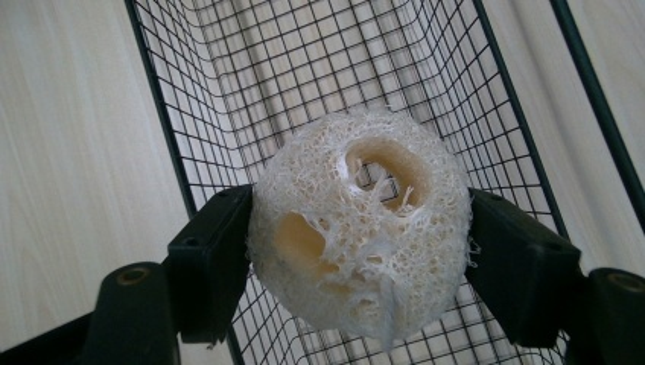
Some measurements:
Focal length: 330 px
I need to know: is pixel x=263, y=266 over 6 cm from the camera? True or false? true
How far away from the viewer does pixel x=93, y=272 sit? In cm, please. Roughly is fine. 24 cm
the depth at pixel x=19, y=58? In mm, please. 248 mm
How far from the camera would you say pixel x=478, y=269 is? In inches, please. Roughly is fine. 3 in
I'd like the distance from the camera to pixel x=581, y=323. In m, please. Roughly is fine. 0.06 m
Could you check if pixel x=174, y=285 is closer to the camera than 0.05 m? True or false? false
